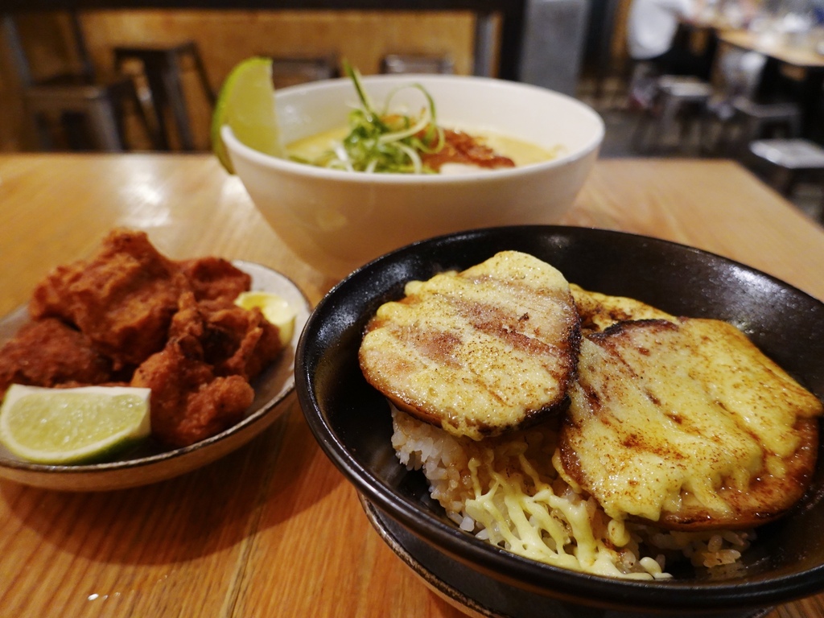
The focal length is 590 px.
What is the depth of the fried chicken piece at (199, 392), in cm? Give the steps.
Endpoints: (160, 443), (244, 376)
Actual span: about 4.3 cm
Span in the image = sqrt((244 - 160)^2 + (443 - 376)^2) = 107 px
Depth = focal length * actual span / span in the image = 590 * 4.3 / 107 = 23.7 cm
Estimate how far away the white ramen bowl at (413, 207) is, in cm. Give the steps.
Endpoints: (251, 202), (596, 113)
Actual span: about 17.8 cm
Span in the image = sqrt((596 - 251)^2 + (202 - 113)^2) = 356 px
Depth = focal length * actual span / span in the image = 590 * 17.8 / 356 = 29.5 cm
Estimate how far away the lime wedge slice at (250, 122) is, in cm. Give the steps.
Endpoints: (255, 57), (266, 154)
Actual span: about 5.8 cm
Span in the image = sqrt((266 - 255)^2 + (154 - 57)^2) = 98 px
Depth = focal length * actual span / span in the image = 590 * 5.8 / 98 = 34.9 cm
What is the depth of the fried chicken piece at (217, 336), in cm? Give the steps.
Endpoints: (170, 323), (280, 354)
Actual span: about 5.1 cm
Span in the image = sqrt((280 - 170)^2 + (354 - 323)^2) = 114 px
Depth = focal length * actual span / span in the image = 590 * 5.1 / 114 = 26.4 cm
